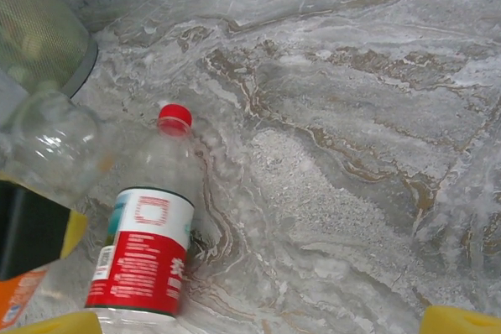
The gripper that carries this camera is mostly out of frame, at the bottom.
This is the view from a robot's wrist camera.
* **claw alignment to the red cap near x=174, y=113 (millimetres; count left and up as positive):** [+80, +14]
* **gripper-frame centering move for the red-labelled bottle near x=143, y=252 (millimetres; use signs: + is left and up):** [+81, -59]
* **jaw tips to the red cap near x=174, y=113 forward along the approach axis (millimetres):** 251
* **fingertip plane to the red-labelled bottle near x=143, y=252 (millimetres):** 124
